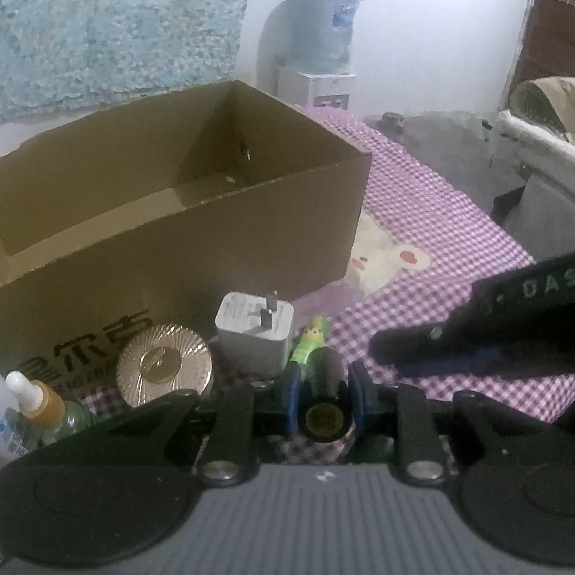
Supposing the image were spun a quarter turn four times, would the gold-lidded jar lie to the right or left of the white charger? Left
If the two objects switched spots, which would shift right in the camera's view, the white charger or the gold-lidded jar? The gold-lidded jar
With x growing to the right, is centre_x minus the cardboard box at (100, 211)'s x greater than zero? Yes
Which way, right or left, should you tell someone standing in front of the camera and facing it to turn so the cardboard box at (100, 211) is straight ahead? Right
